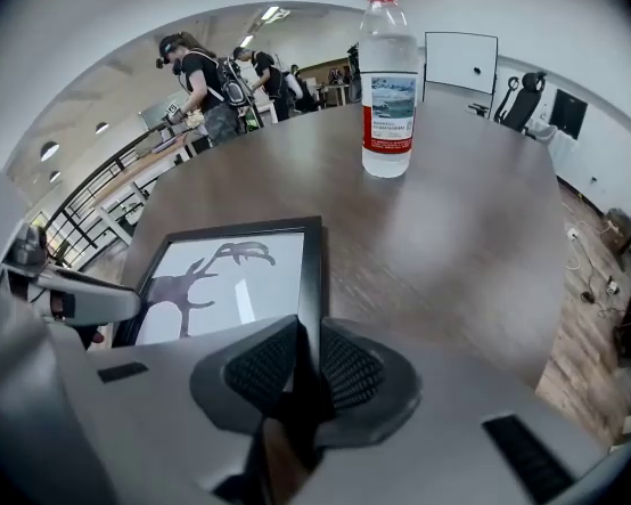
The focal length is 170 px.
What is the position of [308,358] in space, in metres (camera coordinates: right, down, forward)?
(-0.005, 0.072, 0.108)

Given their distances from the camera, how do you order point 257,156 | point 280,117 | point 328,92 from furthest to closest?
point 328,92 → point 280,117 → point 257,156

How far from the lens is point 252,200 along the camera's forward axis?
22.1 cm

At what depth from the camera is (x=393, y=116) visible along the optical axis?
0.140m

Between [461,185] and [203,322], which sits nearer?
[203,322]

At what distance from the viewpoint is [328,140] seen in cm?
31.3

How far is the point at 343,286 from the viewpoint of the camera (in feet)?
0.428

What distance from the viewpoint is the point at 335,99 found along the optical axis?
3.325 metres

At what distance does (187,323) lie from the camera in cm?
12.3

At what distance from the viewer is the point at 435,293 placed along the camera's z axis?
0.113m

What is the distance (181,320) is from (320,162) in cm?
27.6

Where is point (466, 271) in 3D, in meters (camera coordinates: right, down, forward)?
(0.124, 0.019, 0.116)

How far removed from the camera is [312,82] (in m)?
3.335

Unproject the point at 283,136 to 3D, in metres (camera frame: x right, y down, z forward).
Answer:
(-0.085, -0.302, 0.386)

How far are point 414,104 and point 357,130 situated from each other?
238mm

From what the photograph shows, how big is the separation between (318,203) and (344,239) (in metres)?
0.063

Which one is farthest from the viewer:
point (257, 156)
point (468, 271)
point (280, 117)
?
point (280, 117)

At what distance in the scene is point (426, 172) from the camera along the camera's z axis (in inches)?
7.91

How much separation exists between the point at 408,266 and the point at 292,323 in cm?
9.9

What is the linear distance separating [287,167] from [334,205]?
0.137m

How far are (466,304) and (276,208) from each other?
21.0cm

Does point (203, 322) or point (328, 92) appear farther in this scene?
point (328, 92)

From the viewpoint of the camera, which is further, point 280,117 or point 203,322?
point 280,117
